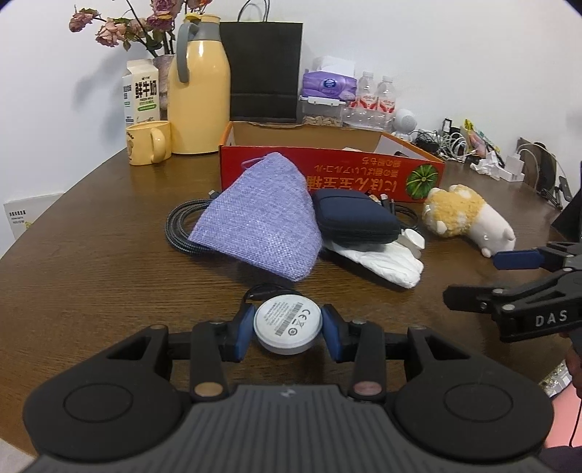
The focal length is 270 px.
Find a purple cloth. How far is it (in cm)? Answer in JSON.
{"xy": [261, 222], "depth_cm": 19.5}
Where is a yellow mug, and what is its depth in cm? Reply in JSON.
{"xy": [148, 138], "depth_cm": 43.8}
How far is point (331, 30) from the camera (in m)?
0.605
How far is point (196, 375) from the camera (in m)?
0.066
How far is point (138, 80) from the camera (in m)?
0.467
